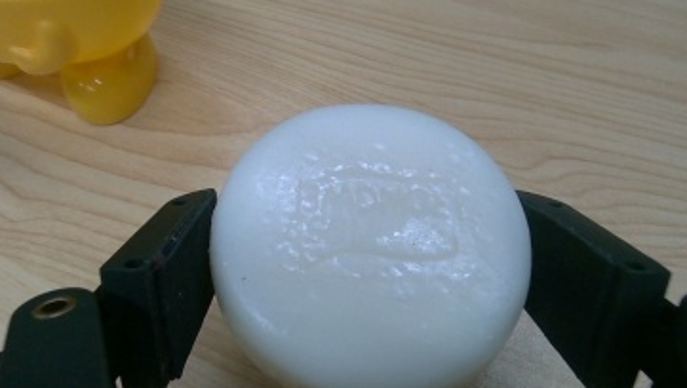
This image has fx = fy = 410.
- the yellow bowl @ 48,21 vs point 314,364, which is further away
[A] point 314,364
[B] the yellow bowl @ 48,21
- [B] the yellow bowl @ 48,21
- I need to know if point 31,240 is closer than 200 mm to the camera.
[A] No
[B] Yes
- [B] Yes
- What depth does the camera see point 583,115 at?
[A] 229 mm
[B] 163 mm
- [B] 163 mm
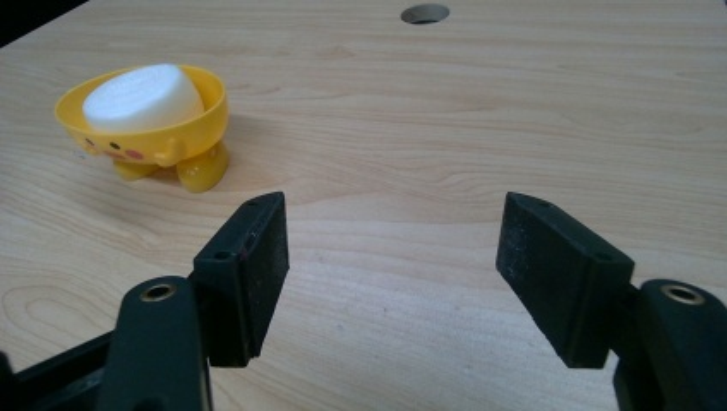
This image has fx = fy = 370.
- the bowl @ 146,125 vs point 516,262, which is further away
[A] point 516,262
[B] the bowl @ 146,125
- [B] the bowl @ 146,125
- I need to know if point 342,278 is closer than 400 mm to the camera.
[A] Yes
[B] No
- [A] Yes
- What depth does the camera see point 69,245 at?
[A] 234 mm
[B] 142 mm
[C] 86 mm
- [A] 234 mm
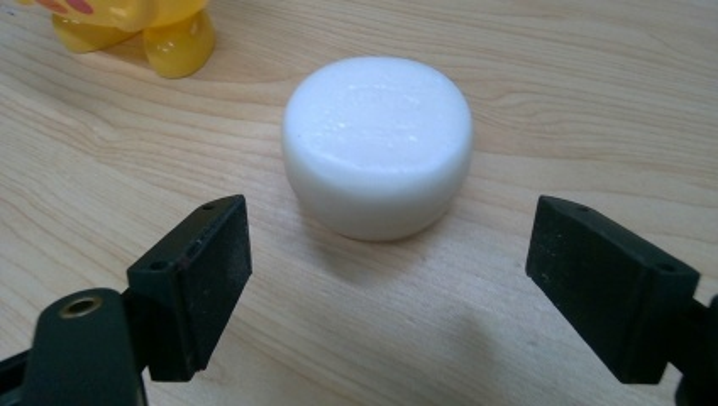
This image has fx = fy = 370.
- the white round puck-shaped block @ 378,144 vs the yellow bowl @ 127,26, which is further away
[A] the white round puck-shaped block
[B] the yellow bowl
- [B] the yellow bowl
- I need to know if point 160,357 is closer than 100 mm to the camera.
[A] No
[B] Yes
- [B] Yes
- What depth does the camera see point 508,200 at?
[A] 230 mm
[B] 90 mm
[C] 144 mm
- [C] 144 mm
